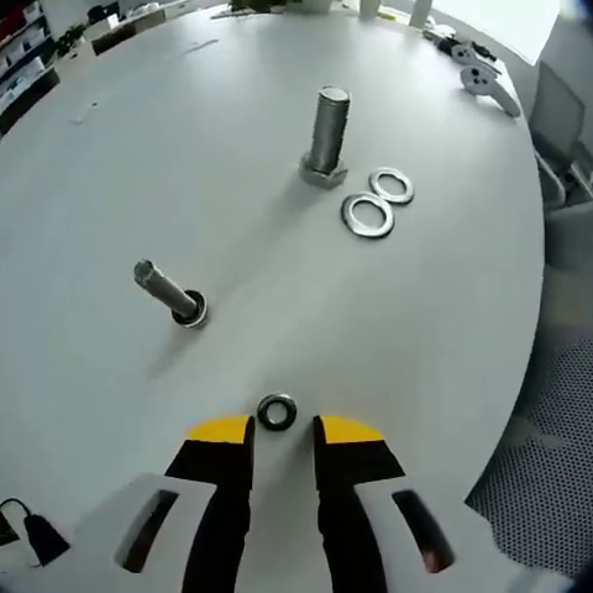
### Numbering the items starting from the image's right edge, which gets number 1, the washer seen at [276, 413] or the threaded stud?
the washer

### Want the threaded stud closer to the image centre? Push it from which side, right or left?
left

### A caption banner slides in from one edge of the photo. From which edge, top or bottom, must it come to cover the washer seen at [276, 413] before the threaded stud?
bottom

